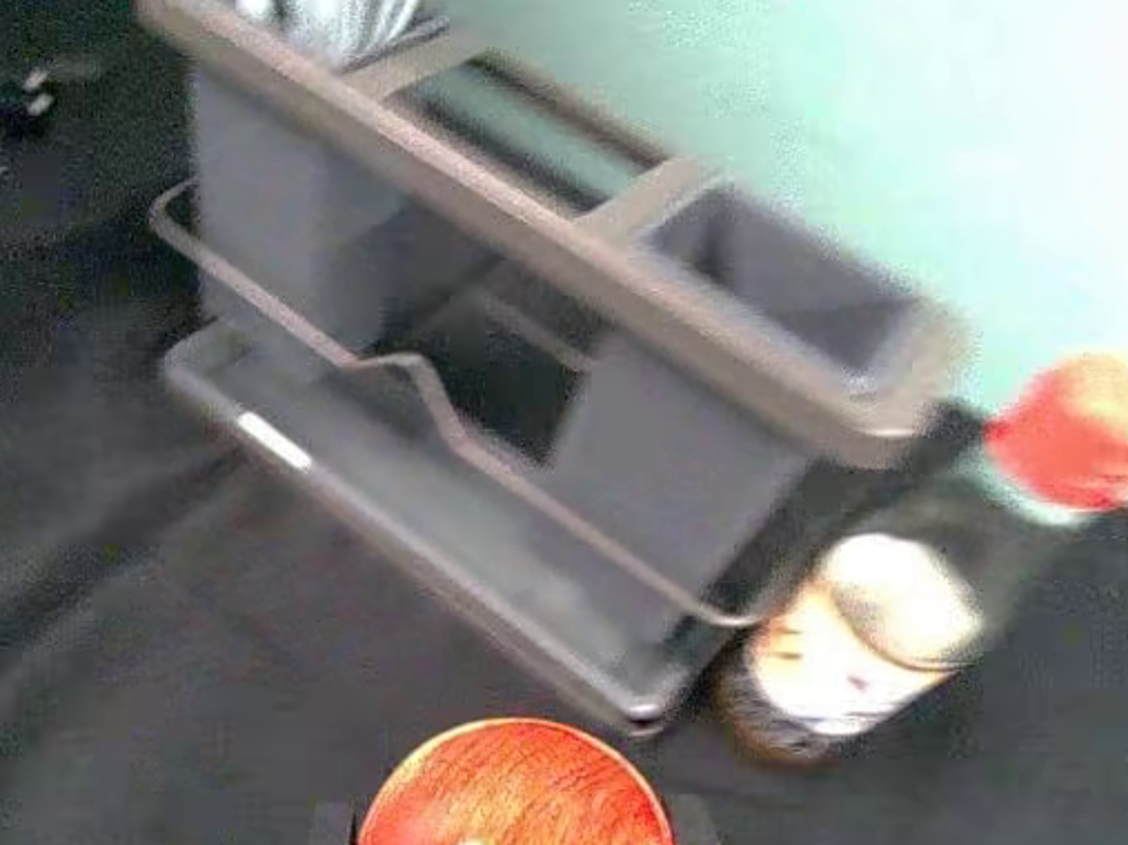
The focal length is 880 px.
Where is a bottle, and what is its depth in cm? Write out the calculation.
Pixel: (911, 597)
Opposite edges: (901, 500), (1004, 629)
Span in pixels = √((1004 − 901)² + (629 − 500)²) = 165 px
Actual span ≈ 4.7 cm
Depth = focal length × actual span / span in pixels = 880 × 4.7 / 165 = 25.1 cm
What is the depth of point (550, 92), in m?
0.245
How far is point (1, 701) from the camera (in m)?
0.276
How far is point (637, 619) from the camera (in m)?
0.281
